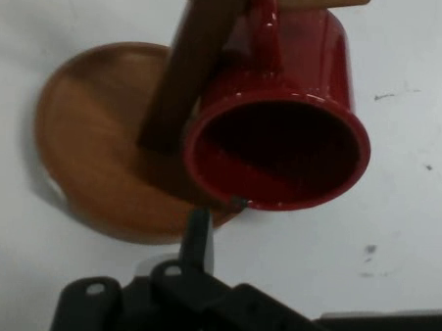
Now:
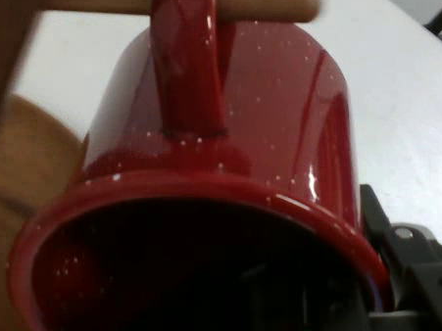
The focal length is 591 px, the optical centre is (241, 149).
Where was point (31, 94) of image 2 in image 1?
hidden
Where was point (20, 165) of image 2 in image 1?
hidden
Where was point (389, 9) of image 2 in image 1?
out of view
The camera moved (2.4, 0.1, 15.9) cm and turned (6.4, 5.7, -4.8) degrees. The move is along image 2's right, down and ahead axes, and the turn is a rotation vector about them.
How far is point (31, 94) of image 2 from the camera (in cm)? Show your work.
Match in image 1: hidden, so can't triangulate
Depth by eye ≈ 28.2 cm
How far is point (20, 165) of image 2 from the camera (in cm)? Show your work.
Match in image 1: hidden, so can't triangulate
Depth by eye ≈ 24.5 cm
